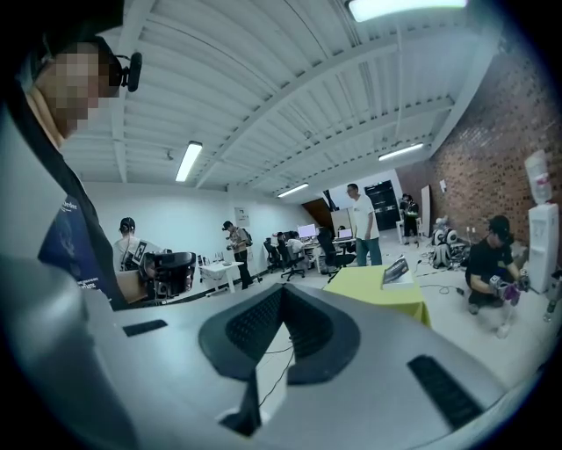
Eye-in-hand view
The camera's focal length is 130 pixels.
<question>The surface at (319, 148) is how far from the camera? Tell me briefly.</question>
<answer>Its depth is about 2.60 m.</answer>
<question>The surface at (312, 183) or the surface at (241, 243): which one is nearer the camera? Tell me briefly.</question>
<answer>the surface at (241, 243)</answer>
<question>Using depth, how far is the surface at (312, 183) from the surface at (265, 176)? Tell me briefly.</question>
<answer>Looks like 1.82 m.</answer>
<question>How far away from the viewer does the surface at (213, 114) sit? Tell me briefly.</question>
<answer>Approximately 1.45 m.</answer>
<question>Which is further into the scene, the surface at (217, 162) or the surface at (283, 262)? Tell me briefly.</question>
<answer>Farther: the surface at (283, 262)</answer>
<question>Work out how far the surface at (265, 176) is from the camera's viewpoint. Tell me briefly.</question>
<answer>The depth is 3.63 m.</answer>
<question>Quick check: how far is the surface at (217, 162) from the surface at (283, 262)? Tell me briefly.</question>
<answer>I'd say 2.73 m.</answer>
